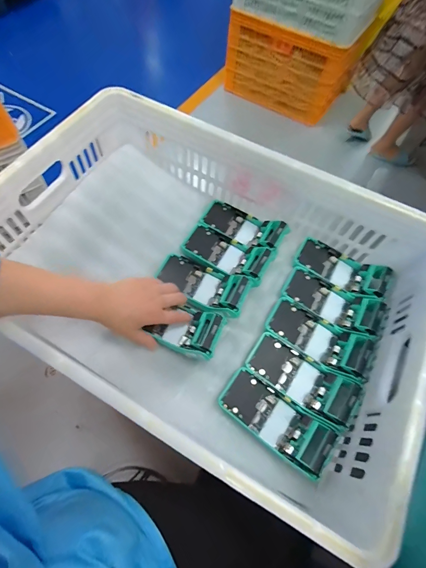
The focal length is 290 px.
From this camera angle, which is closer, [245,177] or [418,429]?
[418,429]

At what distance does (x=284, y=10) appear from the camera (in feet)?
5.368

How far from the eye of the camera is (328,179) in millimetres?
487

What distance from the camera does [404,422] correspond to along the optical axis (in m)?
0.342

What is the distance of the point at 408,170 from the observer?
171.5cm

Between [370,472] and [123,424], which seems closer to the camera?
[370,472]

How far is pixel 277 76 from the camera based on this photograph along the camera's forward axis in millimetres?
1882

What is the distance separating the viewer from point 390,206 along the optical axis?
0.479m

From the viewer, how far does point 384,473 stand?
0.324 m

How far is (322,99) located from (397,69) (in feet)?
1.554

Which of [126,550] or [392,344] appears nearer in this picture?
[126,550]

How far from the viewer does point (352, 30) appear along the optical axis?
155.6 centimetres

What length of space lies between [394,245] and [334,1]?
1655 mm

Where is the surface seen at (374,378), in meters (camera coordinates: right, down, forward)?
(0.243, 0.144, 0.458)

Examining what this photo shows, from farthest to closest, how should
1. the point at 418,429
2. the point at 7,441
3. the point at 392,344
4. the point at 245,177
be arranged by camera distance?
the point at 7,441 → the point at 245,177 → the point at 392,344 → the point at 418,429

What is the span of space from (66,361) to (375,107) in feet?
6.291

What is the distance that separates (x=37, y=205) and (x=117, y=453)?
900mm

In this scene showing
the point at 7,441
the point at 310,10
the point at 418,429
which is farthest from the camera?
the point at 310,10

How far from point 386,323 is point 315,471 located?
0.264 meters

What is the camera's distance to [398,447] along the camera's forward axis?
32.7 cm

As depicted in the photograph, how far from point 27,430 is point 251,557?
2.774 ft

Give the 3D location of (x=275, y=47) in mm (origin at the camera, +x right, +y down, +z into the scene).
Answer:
(353, -1373, 1759)

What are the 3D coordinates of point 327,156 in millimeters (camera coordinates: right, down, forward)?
(747, -836, 1998)
